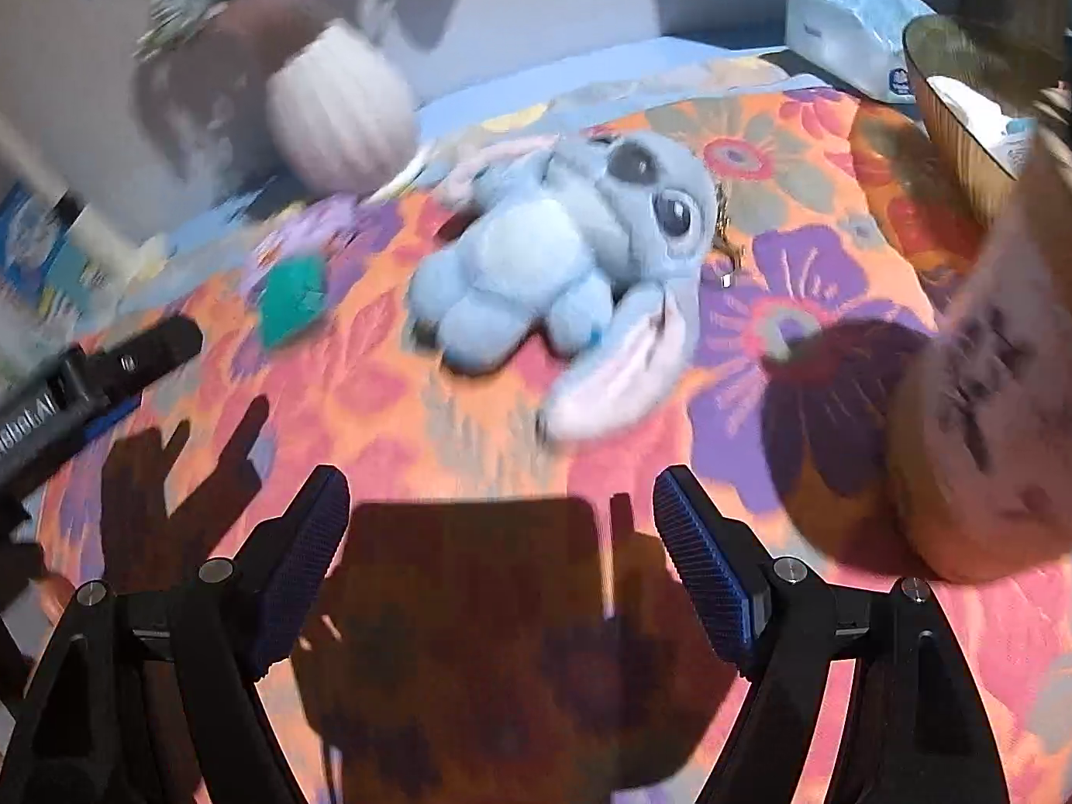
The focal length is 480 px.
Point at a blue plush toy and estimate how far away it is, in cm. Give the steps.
Pixel: (589, 242)
Edges: (479, 217), (699, 336)
Size in the image = √((699 - 479)² + (336 - 217)²) = 250 px
Real size ≈ 9.4 cm
Depth = focal length · real size / size in the image = 480 · 9.4 / 250 = 18.0 cm
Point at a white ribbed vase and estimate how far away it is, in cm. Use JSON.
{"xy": [343, 123], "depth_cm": 24.9}
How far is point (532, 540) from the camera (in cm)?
15.6
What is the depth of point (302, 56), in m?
0.22
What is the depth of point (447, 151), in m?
0.31
